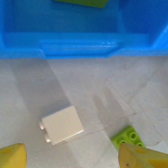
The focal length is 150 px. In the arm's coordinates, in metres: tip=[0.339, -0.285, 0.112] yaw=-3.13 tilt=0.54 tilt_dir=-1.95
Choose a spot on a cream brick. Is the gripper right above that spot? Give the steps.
Cream brick: pixel (62, 124)
Going straight down, the gripper lands at: (56, 129)
Gap right in the image ≈ 0.007 m
Gap up in the image ≈ 0.005 m
Image right, in the arm's axes = (cos(yaw), sin(yaw)) = (cos(-3.13), sin(-3.13)) = (-1.000, -0.012)
Image up, in the arm's axes = (-sin(yaw), cos(yaw)) = (0.012, -1.000)
Move = gap right × image right + gap up × image up = 0.007 × (-1.000, -0.012) + 0.005 × (0.012, -1.000) = (-0.007, -0.005) m
Goal = tip + move = (0.339, -0.285) + (-0.007, -0.005) = (0.332, -0.290) m
Length of the move = √((-0.007)² + (-0.005)²) = 0.009 m
Lined up (within 0.02 m)? 0.009 < 0.02, so yes
